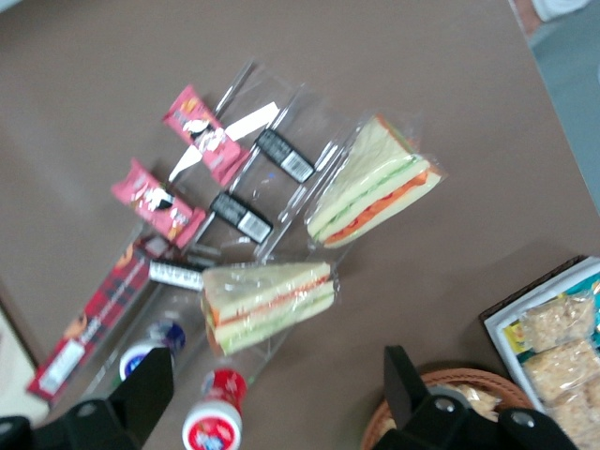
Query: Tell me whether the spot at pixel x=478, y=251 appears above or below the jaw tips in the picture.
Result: above
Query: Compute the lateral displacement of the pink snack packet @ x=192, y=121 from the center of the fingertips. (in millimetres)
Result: left 136 millimetres
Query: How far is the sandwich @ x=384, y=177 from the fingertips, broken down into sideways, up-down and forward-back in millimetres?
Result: right 80 millimetres, up 74 millimetres, forward 174 millimetres
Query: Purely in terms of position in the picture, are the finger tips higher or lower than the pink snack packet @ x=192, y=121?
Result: lower
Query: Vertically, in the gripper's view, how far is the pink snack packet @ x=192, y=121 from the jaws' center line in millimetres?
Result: up 147 millimetres
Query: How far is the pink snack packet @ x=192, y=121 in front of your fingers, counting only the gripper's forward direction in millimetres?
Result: 331 millimetres
